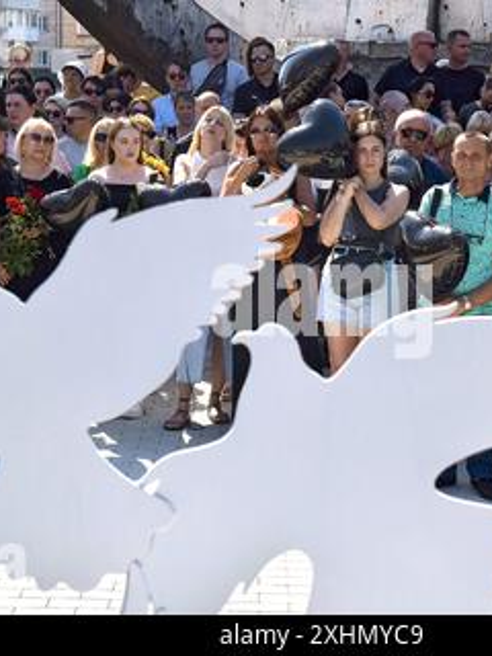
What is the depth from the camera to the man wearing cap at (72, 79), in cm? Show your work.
Edge pixels: (71, 61), (71, 101)
True size across the line of sight: about 31.9 cm
Size in pixels = 101 - 61 = 40 px
Focal length: about 1190 px
Depth = focal length * true size / size in pixels = 1190 * 31.9 / 40 = 949.0 cm
